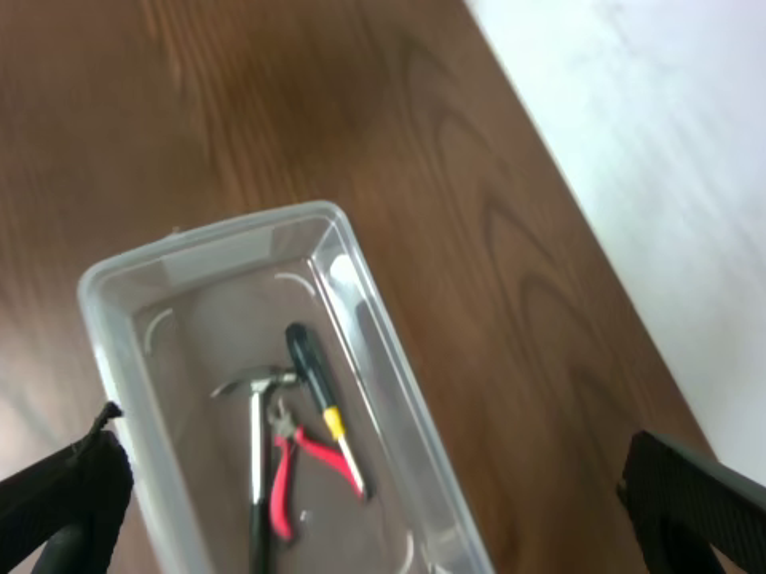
Question: You're trying to reach the container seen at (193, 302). Move left or right?
Answer: left

Question: You're trying to reach the black-handled screwdriver. Move left or right?
Answer: left

Question: You're trying to reach the pliers. Move left or right?
Answer: left

Question: You're trying to reach the hammer. Move left or right?
Answer: left

